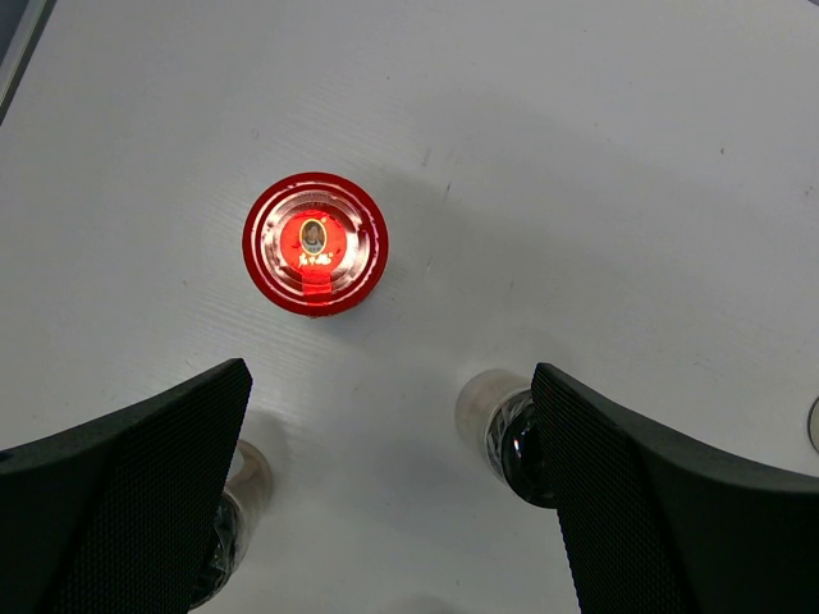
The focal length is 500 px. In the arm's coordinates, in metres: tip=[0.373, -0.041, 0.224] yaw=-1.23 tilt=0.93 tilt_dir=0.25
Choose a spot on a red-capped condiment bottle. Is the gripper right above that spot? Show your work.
Red-capped condiment bottle: at (315, 243)
Where the gripper would land: (366, 347)
Gap right in the image ≈ -0.027 m
Gap up in the image ≈ 0.051 m
Image right, in the arm's axes = (cos(yaw), sin(yaw)) = (cos(-1.23), sin(-1.23)) = (0.334, -0.942)
Image up, in the arm's axes = (-sin(yaw), cos(yaw)) = (0.942, 0.334)
Move = gap right · image right + gap up · image up = -0.027 · (0.334, -0.942) + 0.051 · (0.942, 0.334) = (0.039, 0.042) m
Goal = tip + move = (0.373, -0.041) + (0.039, 0.042) = (0.412, 0.001) m
Distance to move = √(0.039² + 0.042²) = 0.057 m
Lined up (within 0.02 m)? 0.057 ≥ 0.02, so no
